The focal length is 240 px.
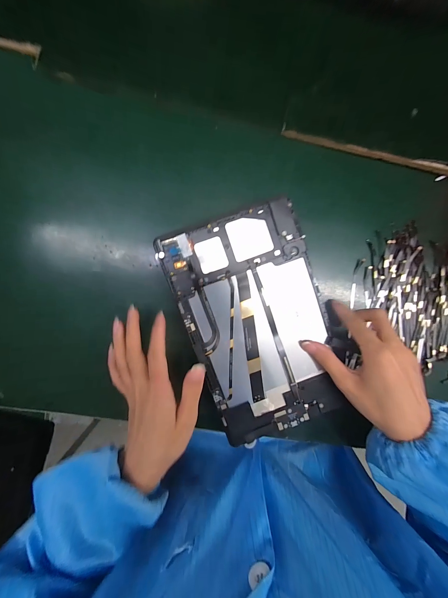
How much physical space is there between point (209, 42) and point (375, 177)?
24.0 centimetres

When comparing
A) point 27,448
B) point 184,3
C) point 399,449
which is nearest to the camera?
point 399,449

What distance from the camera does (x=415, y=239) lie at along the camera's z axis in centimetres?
30.2

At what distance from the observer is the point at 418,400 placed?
22.9cm

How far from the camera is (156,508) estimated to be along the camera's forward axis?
23.0 cm

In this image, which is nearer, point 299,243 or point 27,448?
point 299,243

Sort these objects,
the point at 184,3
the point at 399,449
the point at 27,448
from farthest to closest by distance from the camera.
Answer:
the point at 27,448 → the point at 184,3 → the point at 399,449

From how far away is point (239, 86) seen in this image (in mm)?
279

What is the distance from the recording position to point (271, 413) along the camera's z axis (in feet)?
0.90

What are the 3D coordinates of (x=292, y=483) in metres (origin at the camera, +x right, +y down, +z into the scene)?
(0.083, 0.223, 0.294)

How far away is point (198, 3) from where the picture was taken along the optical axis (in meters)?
0.26

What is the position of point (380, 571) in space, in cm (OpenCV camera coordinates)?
(15.0, 26.0, 23.2)

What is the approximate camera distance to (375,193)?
297 mm

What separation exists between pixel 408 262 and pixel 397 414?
0.591 ft

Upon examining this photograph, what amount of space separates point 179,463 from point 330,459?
240 millimetres

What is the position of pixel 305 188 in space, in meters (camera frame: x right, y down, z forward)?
(0.097, -0.132, 0.291)

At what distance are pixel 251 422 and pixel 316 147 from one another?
32.2cm

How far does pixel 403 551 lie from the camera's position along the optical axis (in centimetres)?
25.9

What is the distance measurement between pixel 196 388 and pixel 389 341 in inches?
7.62

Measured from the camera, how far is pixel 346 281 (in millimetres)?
298

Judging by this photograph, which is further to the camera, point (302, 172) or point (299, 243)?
point (302, 172)

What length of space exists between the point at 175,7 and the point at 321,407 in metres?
0.46

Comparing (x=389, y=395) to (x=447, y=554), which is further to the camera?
(x=447, y=554)
